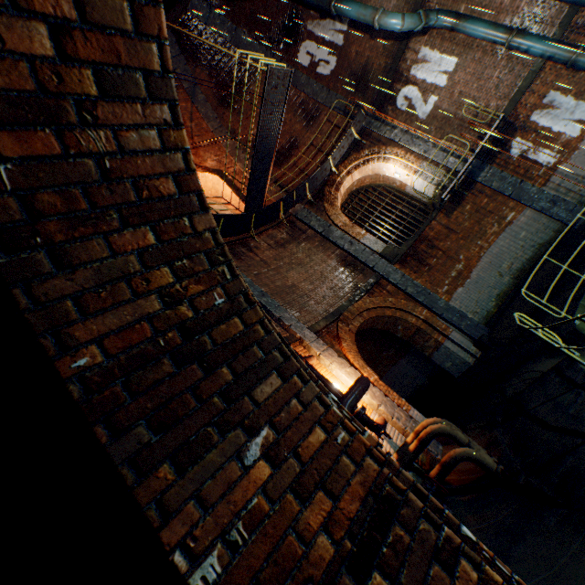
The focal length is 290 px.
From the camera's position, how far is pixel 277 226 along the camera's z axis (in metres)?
13.1

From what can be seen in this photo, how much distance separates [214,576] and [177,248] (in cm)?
116

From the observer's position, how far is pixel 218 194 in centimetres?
1386

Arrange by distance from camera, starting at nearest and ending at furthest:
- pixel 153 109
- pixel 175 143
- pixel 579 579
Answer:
1. pixel 153 109
2. pixel 175 143
3. pixel 579 579

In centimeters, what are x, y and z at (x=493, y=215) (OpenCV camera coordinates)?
(796, -307, 1161)

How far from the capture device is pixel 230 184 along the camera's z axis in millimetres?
13594

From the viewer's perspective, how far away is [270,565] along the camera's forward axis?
102cm

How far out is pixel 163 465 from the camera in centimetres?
103

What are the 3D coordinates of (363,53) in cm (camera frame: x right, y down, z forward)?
(316, -1066, 1305)

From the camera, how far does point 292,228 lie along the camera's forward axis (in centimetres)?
1309

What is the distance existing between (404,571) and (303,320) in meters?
8.08

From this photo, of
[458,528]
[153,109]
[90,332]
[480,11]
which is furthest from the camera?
[480,11]

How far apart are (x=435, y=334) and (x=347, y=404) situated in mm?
7979

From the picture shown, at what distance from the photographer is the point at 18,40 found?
2.49ft

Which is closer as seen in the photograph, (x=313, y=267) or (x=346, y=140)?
(x=313, y=267)

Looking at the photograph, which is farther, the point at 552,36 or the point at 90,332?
the point at 552,36

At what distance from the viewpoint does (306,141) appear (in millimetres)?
14641

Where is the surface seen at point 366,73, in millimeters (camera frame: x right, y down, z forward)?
(3345, -9952, 13297)

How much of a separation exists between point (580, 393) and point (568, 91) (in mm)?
10687

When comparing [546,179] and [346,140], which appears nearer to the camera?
[546,179]

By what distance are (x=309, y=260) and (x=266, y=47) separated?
10329 millimetres

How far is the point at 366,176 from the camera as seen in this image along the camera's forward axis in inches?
618

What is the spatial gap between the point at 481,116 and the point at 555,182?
3.68 meters
